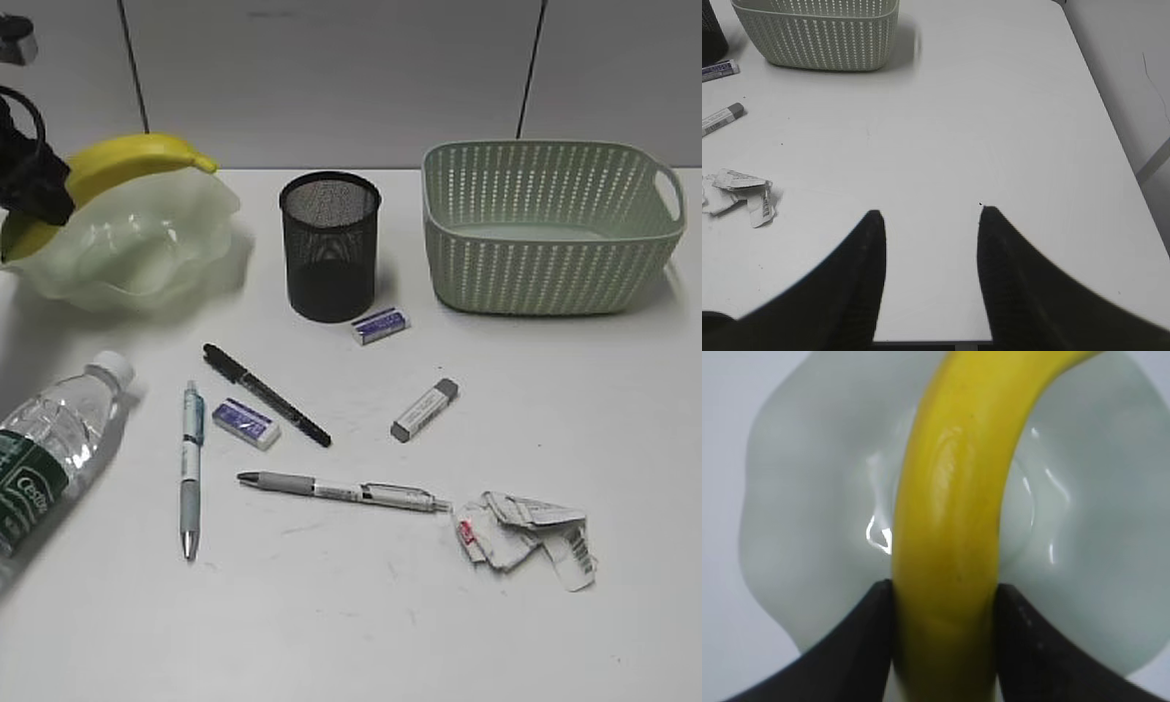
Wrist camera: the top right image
Describe the move, relative to the hand, that would put the fingertips at the basket at pixel (818, 33).
Move the gripper 13.6 centimeters left, 3.3 centimeters up and 37.9 centimeters forward.
